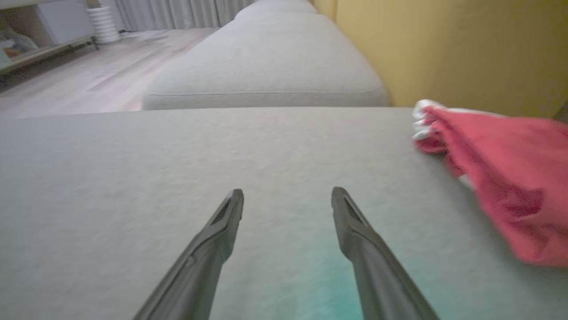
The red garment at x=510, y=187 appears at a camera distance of 12.1cm.
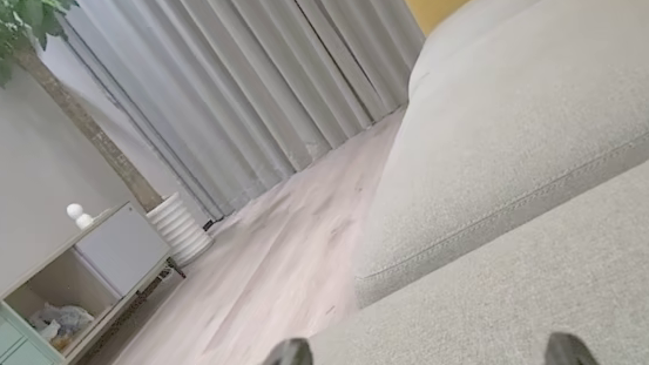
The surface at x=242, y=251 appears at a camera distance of 295.6cm.
